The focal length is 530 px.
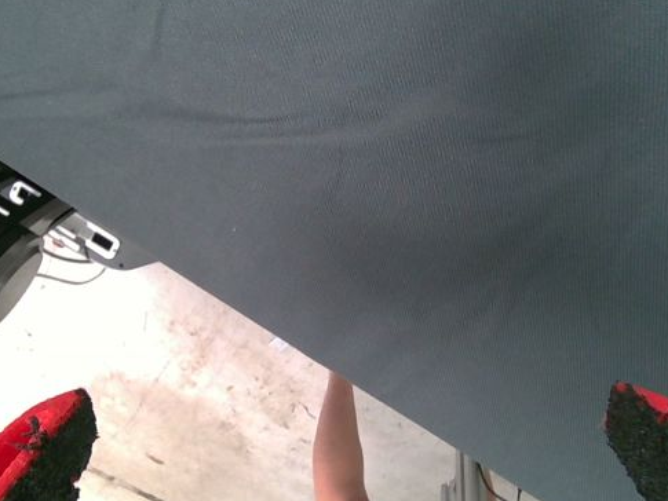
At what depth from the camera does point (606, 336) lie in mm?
218

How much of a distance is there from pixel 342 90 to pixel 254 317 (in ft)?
0.363

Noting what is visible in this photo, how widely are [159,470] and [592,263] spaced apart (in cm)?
221.9

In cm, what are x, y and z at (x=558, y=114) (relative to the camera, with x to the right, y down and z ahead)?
(7.0, -4.2, 17.2)

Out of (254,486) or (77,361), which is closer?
(77,361)

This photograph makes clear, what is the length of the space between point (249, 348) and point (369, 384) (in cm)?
135.4

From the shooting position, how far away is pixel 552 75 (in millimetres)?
165

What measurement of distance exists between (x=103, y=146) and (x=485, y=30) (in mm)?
139

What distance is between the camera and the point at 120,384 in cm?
176.2

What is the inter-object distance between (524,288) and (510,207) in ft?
0.123

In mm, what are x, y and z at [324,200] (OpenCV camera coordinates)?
(-4, -19, 200)

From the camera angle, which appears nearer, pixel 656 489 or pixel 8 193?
pixel 656 489

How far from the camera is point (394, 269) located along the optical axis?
214 mm

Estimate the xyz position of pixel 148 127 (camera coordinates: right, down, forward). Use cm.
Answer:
(-6.8, -4.5, 19.2)

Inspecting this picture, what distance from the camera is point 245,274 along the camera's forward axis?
8.88 inches

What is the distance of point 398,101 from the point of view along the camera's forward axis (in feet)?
0.577

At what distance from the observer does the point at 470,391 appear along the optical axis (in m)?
0.246

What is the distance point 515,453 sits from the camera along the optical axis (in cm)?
26.6

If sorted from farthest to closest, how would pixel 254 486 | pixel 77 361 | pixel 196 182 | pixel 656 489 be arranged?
1. pixel 254 486
2. pixel 77 361
3. pixel 196 182
4. pixel 656 489

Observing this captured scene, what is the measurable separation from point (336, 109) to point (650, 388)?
7.01 inches

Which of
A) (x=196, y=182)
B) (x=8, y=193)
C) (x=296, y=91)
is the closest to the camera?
(x=296, y=91)

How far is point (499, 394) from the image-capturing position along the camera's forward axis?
245 mm
